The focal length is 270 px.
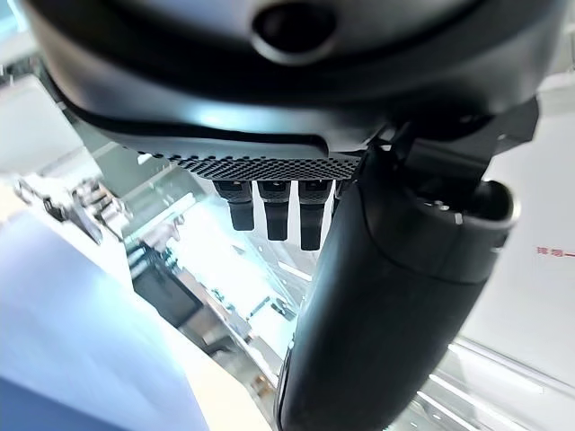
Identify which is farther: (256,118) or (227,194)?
(227,194)

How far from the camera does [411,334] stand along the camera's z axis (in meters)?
0.074

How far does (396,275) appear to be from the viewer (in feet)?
0.213

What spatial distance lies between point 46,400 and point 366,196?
174 millimetres

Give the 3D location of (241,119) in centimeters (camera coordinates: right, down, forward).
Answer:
(-1.2, -2.2, 5.7)

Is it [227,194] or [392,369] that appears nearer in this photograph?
[392,369]

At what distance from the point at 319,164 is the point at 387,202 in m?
0.031

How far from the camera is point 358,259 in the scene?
6.6 cm

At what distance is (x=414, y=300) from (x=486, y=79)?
0.160ft

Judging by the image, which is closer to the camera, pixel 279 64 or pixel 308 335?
pixel 279 64

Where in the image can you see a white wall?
(550, 254)

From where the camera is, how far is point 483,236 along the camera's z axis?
0.189ft

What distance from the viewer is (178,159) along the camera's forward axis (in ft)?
0.244

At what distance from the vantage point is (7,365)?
0.398 ft

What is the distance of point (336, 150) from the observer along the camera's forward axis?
6.7cm

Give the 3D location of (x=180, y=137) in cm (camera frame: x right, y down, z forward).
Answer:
(-2.7, -2.0, 6.1)

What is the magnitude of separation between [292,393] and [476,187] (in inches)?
3.32

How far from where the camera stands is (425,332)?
2.87 inches
